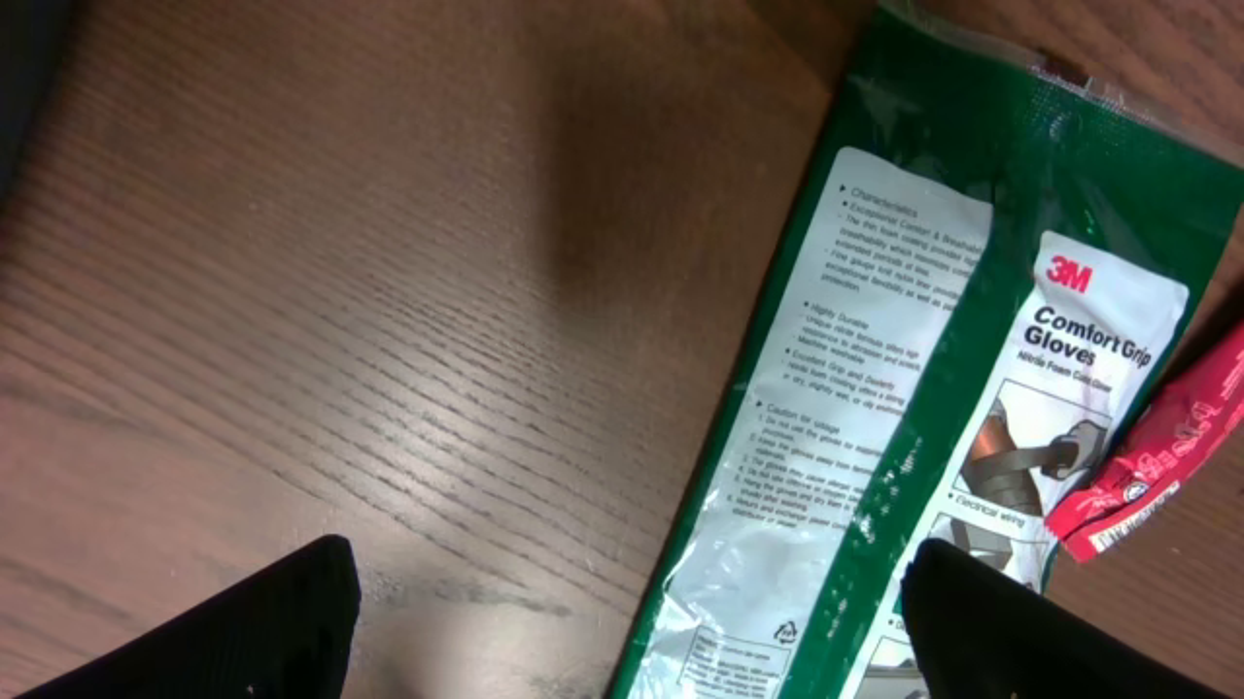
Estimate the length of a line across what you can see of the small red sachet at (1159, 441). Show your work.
True size ≈ 2.4 cm
Endpoints: (1137, 421), (1193, 472)
Size in the image = √((1193 − 1137)² + (472 − 421)²) = 76 px
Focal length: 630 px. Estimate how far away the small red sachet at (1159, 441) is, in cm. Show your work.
Depth = focal length × true size ÷ size in the image = 630 × 2.4 ÷ 76 = 19.9 cm
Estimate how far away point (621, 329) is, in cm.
20.0
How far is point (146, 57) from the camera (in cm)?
17.6
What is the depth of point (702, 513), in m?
0.203
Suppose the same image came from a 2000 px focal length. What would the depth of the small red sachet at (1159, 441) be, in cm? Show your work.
Depth = focal length × true size ÷ size in the image = 2000 × 2.4 ÷ 76 = 63.2 cm
